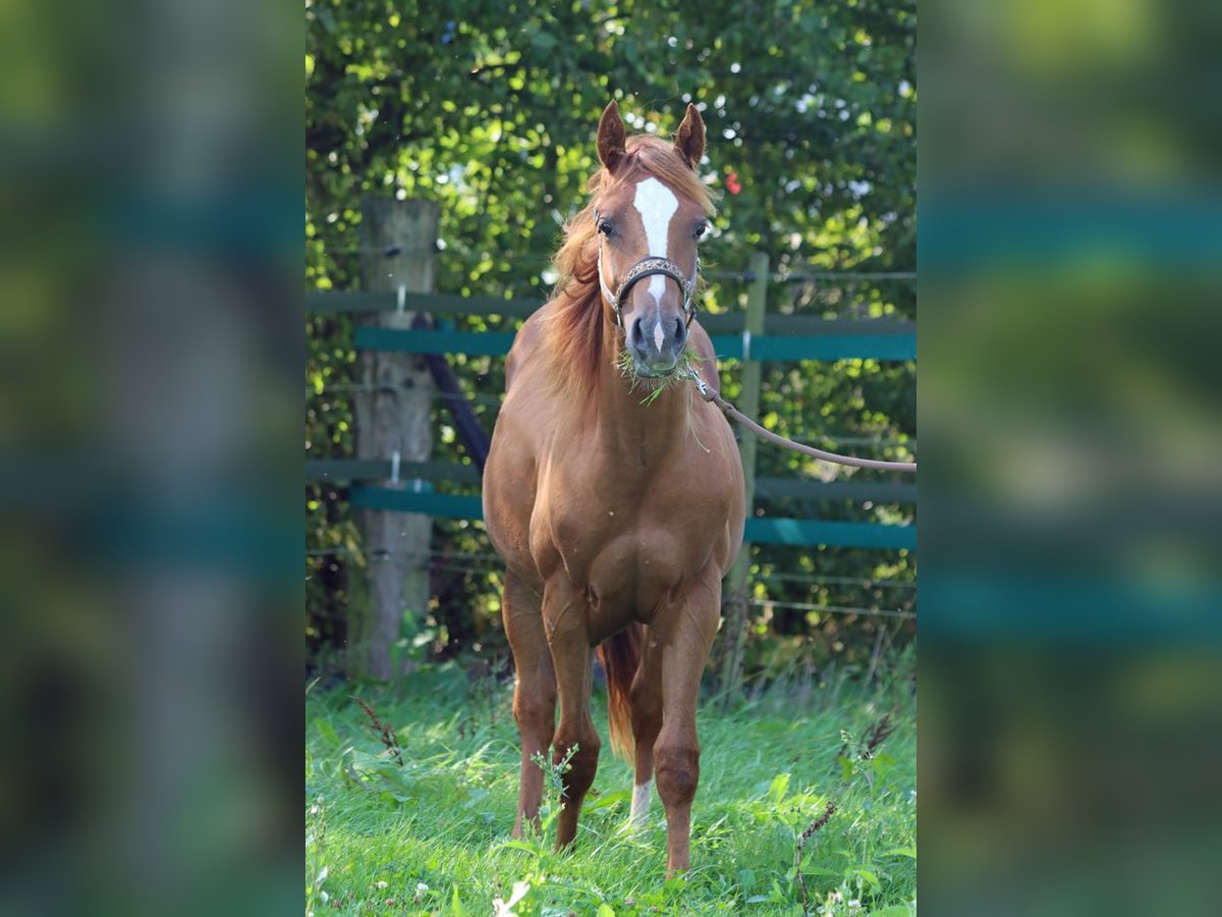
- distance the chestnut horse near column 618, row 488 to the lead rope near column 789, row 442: 1.8 feet
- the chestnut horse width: 2.0 feet
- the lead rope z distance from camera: 13.6 feet
